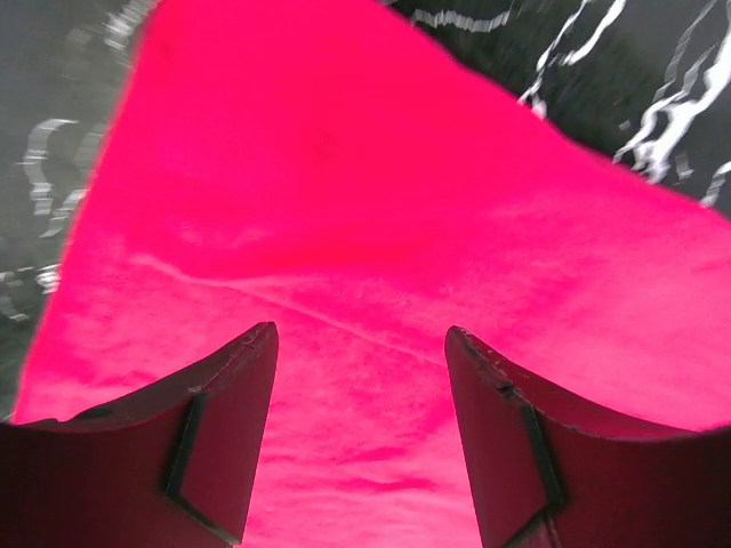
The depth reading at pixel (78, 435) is 0.05 m.
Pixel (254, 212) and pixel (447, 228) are 0.08 m apart.
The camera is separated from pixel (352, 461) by 0.25 m.
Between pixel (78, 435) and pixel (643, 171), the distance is 0.21 m.
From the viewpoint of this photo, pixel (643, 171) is 0.18 m away.
